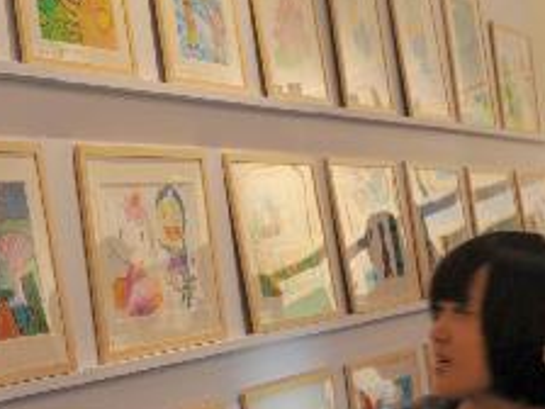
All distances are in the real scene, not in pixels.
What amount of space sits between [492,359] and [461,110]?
2.40 m

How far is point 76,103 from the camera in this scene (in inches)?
97.8

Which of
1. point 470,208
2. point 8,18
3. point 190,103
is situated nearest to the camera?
point 8,18

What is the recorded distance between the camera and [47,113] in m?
2.40

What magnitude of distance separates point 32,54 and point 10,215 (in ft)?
0.95

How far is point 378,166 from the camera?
372 centimetres

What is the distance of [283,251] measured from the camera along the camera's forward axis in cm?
316

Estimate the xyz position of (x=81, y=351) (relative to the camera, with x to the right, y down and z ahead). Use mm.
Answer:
(-348, 268, 2439)

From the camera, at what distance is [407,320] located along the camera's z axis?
3.86 m

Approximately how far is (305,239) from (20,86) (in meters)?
1.11

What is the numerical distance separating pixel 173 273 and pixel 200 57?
0.48 m

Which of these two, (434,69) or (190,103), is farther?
(434,69)

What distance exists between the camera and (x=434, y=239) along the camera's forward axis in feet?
13.3

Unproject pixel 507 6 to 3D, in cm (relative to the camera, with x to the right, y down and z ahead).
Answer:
(90, -76, 518)

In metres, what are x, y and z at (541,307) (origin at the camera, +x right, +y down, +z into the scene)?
(0.42, 0.16, 2.12)

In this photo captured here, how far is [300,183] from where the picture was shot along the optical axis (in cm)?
328

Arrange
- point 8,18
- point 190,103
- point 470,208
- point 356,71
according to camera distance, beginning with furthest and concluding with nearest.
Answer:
point 470,208
point 356,71
point 190,103
point 8,18

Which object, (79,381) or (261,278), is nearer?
(79,381)

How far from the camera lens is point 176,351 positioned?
269 cm

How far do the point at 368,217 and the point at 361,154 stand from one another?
179 millimetres

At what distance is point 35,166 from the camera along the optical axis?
234cm

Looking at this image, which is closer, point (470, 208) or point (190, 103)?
point (190, 103)

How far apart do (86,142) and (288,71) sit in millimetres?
883
